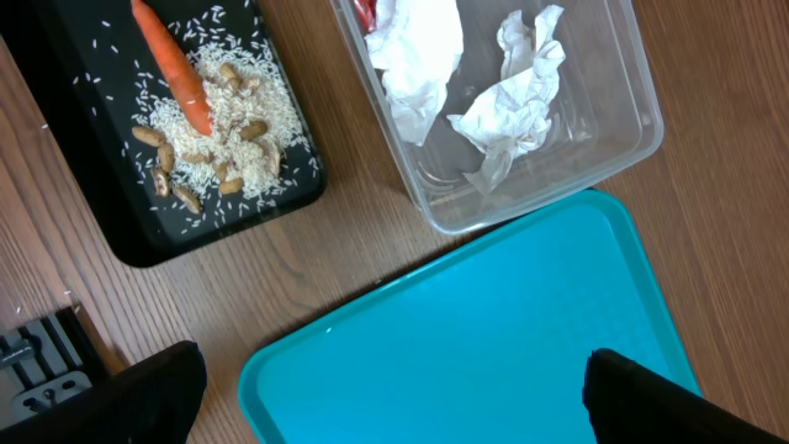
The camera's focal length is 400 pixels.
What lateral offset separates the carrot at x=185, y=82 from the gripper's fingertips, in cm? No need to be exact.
17cm left or so.
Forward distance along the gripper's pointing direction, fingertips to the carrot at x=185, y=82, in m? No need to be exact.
0.27m or so.
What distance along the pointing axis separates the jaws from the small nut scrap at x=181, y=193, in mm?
Still 255mm.
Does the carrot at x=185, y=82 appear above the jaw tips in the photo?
Yes.
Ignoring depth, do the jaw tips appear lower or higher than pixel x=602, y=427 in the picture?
The jaw tips are higher in the picture.
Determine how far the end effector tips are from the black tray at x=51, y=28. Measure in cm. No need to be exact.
The black tray at x=51, y=28 is 42cm away.
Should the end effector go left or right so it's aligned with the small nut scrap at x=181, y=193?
Pretty sure it's left.
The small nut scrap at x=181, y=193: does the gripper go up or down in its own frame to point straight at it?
Move the gripper down.
